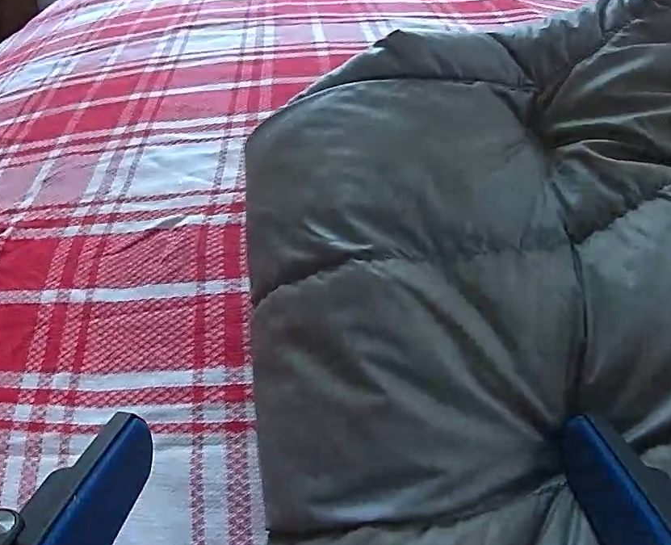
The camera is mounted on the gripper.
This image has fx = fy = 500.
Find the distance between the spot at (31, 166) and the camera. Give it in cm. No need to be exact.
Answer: The camera is 26 centimetres from the spot at (31, 166).
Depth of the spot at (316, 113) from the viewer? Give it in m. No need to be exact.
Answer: Estimated at 0.13 metres.
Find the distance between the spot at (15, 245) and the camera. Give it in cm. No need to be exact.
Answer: The depth is 21 centimetres.
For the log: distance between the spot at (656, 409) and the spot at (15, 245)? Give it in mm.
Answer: About 265 millimetres apart.
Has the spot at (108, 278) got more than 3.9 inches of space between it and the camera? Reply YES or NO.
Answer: YES.
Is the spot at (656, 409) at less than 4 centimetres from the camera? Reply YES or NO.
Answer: NO.
